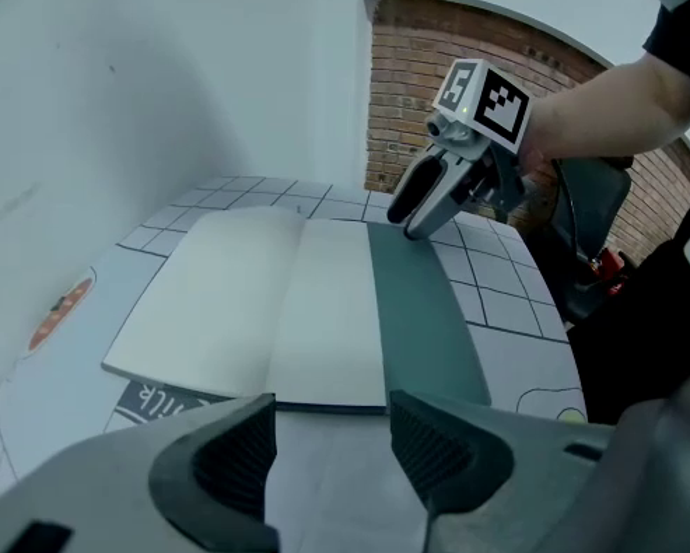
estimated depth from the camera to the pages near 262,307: 6 inches
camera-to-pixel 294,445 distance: 4 inches
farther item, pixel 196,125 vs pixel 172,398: pixel 196,125
